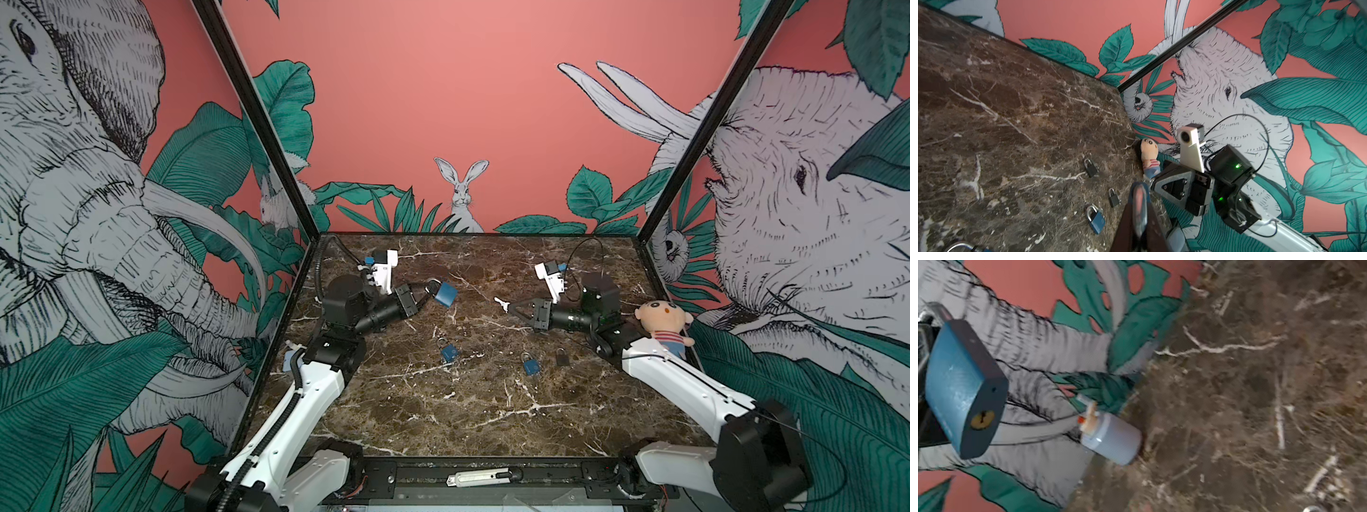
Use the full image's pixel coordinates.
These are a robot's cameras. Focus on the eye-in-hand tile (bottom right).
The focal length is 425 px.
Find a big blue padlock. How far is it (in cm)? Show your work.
Pixel: (964, 384)
Edge pixels: (962, 457), (970, 327)
Size in the image = √((970 - 962)² + (457 - 327)²) = 130 px
Physical size ≈ 5.4 cm
Depth = focal length × physical size / size in the image = 425 × 5.4 / 130 = 17.7 cm
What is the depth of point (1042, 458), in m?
0.76
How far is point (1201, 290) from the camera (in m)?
0.69
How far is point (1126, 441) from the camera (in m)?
0.60
